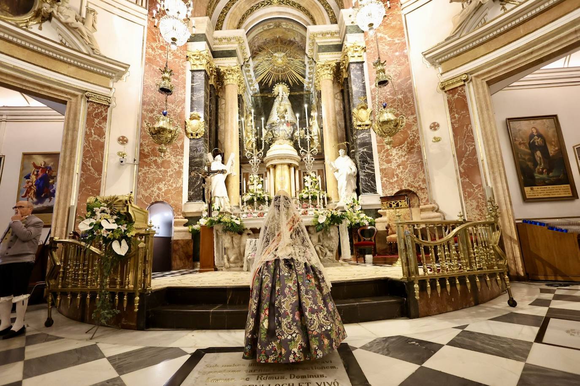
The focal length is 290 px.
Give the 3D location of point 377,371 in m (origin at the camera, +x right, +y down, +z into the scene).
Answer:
(0.63, 1.30, 2.11)

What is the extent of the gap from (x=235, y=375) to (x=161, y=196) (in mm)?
7178

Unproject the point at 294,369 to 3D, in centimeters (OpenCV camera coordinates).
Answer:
(4, 132, 216)

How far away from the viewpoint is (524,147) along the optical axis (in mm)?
8203

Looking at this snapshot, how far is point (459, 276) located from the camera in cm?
384

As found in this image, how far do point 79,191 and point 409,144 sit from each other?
8.59 m

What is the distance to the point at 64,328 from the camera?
3473 mm

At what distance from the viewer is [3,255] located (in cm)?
335

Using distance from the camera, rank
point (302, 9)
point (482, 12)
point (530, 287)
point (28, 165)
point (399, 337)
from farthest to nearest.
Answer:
point (302, 9)
point (28, 165)
point (482, 12)
point (530, 287)
point (399, 337)

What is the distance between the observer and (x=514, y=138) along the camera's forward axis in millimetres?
8305

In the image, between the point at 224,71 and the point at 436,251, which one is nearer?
the point at 436,251

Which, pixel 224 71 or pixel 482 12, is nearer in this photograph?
pixel 482 12

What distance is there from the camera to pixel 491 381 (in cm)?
188

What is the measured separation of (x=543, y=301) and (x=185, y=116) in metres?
9.40

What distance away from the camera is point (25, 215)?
3.56m

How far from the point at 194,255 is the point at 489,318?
23.5 ft

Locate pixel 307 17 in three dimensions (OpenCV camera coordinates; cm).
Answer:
(74, -726, 1196)

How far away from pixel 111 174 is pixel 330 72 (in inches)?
312

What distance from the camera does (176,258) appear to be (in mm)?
8125

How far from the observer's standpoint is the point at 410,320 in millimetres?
3416

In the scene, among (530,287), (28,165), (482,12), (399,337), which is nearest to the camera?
(399,337)

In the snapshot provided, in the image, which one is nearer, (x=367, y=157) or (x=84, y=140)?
(x=84, y=140)

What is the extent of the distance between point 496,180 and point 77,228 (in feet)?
30.9
